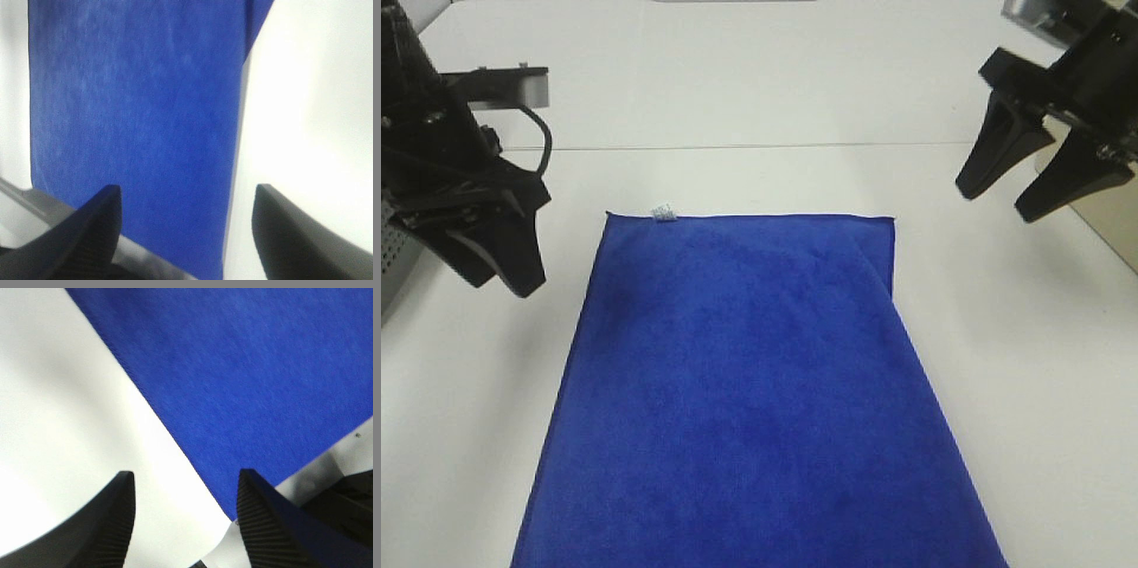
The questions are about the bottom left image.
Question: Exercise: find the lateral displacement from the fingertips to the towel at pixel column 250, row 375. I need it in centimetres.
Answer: The lateral move that lines the hand up with the towel at pixel column 250, row 375 is 6.0 centimeters right.

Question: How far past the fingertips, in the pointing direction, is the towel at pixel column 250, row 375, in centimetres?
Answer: Along the gripper's pointing direction, the towel at pixel column 250, row 375 lies ahead of the fingertips by 15.1 centimeters.

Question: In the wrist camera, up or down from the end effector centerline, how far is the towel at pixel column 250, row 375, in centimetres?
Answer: The vertical component of the towel at pixel column 250, row 375's offset from the gripper axis, in the wrist image, is 1.4 centimeters up.

